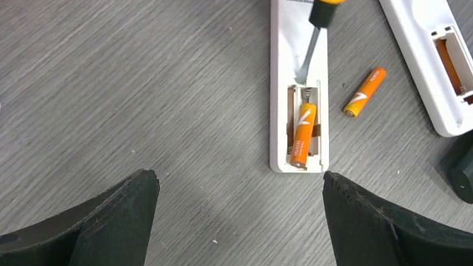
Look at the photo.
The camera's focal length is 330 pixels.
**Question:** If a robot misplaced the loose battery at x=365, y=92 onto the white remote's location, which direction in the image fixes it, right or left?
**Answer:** right

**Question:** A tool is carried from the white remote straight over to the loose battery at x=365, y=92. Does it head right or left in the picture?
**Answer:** right

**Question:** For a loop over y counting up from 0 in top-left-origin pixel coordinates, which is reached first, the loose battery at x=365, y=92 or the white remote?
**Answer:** the white remote

